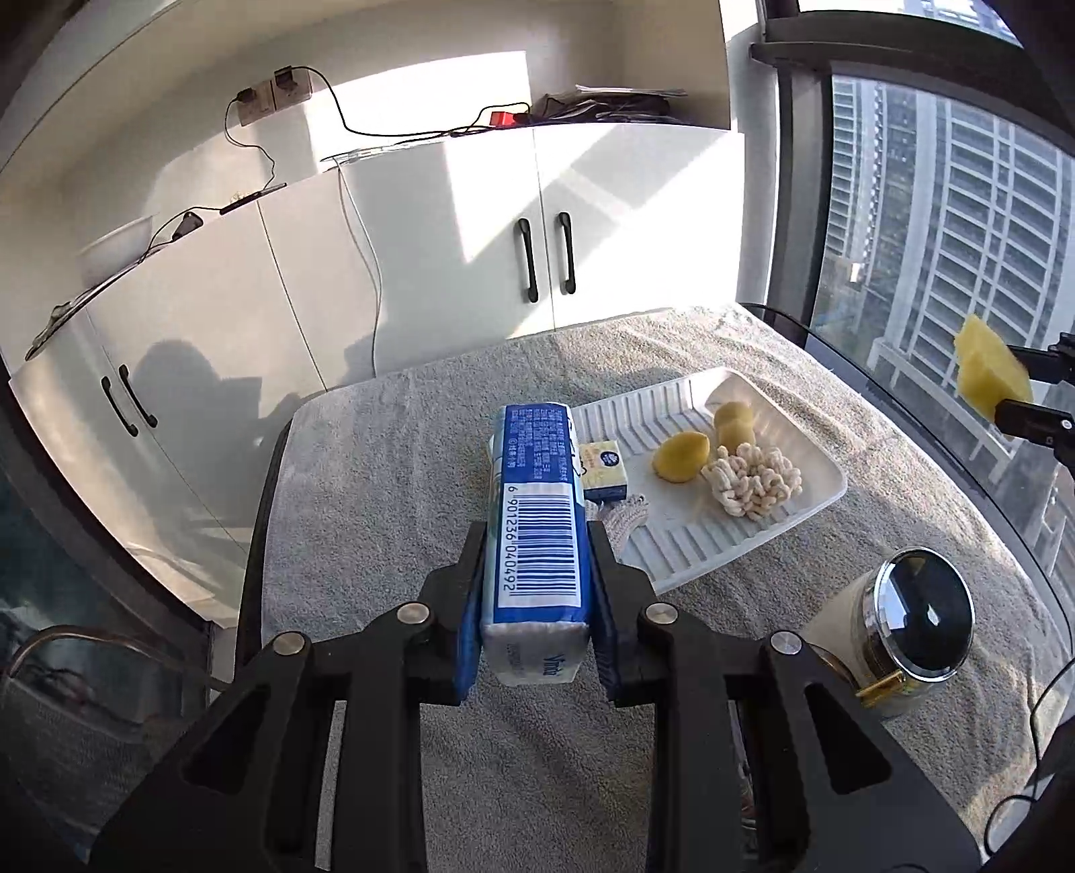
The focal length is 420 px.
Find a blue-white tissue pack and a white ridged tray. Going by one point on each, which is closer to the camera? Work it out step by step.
Blue-white tissue pack: at (535, 589), depth ≈ 8.2 cm
White ridged tray: at (689, 538), depth ≈ 30.0 cm
Depths: 8.2 < 30.0
Closer to the camera: blue-white tissue pack
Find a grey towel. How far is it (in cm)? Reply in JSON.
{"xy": [535, 777], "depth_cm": 18.0}
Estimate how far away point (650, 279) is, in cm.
65.0
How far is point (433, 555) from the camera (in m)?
0.31
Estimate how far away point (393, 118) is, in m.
0.67
